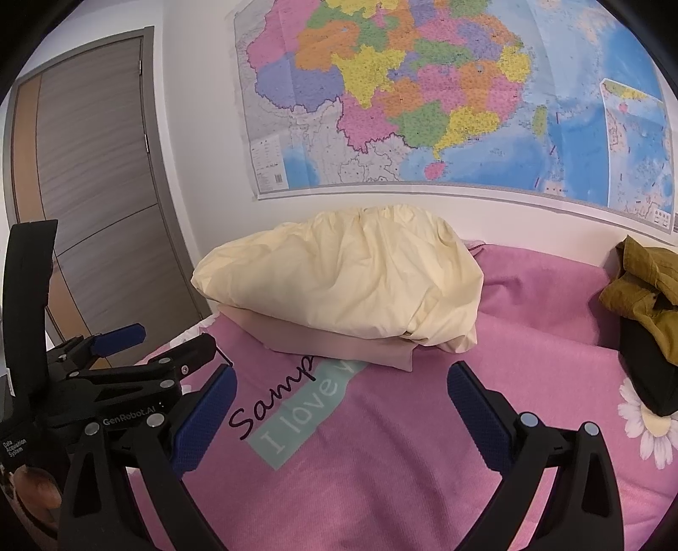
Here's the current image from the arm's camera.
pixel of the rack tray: Not found.
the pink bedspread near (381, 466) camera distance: 18.3 cm.
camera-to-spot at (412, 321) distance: 25.6 cm.
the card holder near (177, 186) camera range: Not in the image.
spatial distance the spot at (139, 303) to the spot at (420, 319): 125.6 cm.
